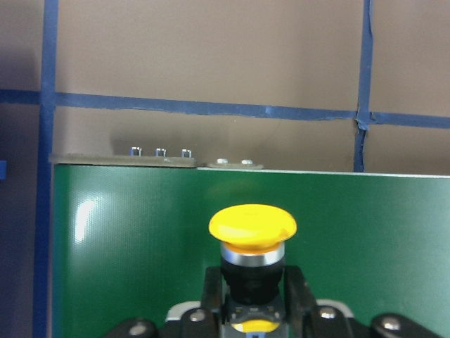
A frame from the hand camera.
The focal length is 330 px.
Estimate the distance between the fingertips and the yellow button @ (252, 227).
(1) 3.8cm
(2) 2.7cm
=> 1
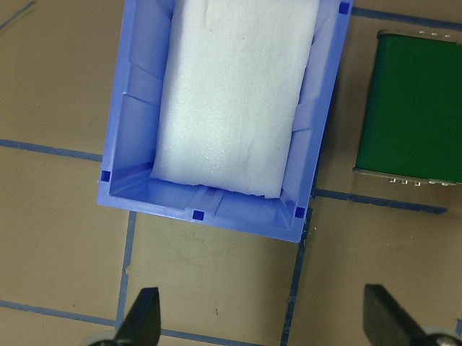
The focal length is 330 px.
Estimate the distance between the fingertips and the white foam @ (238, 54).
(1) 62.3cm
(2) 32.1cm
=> 2
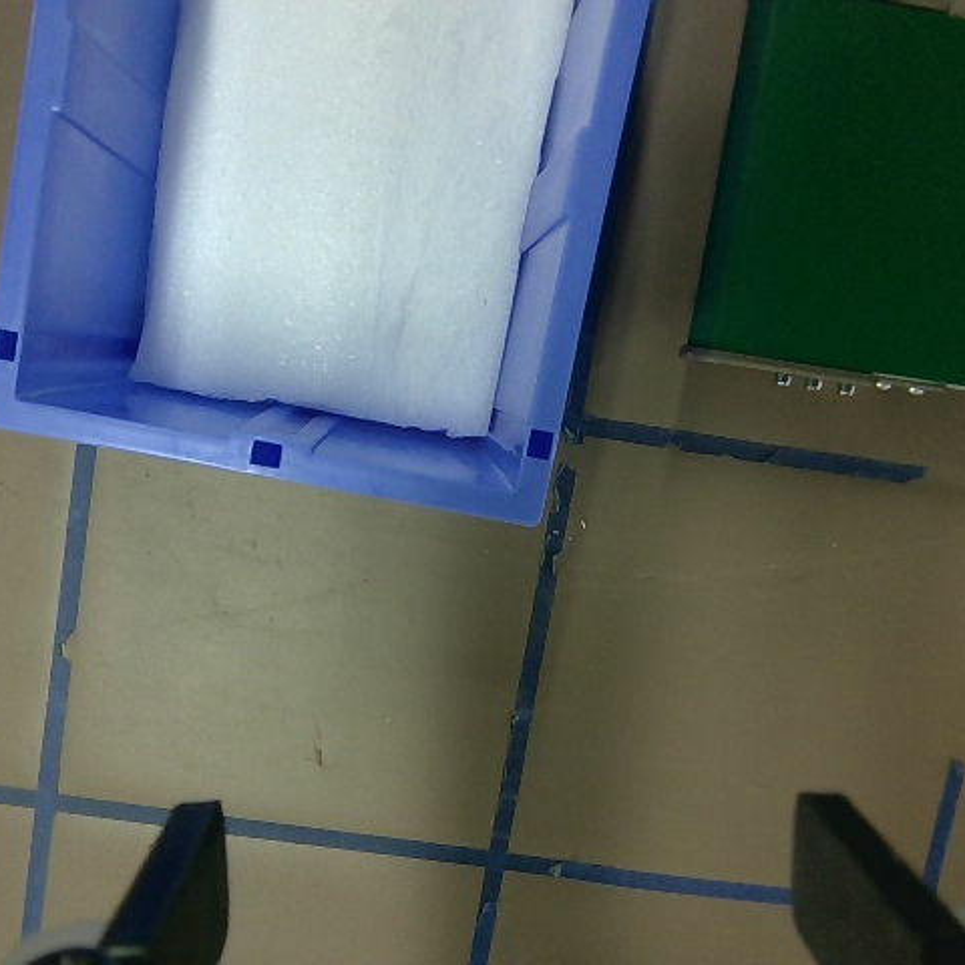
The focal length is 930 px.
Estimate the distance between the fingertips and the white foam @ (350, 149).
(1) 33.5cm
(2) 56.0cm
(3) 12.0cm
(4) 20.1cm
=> 1
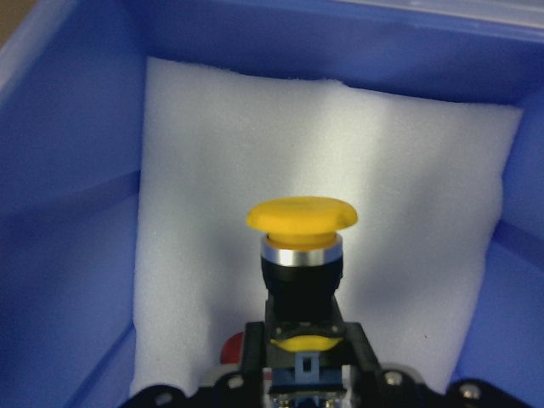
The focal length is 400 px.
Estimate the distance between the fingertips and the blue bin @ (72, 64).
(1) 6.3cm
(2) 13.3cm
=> 2
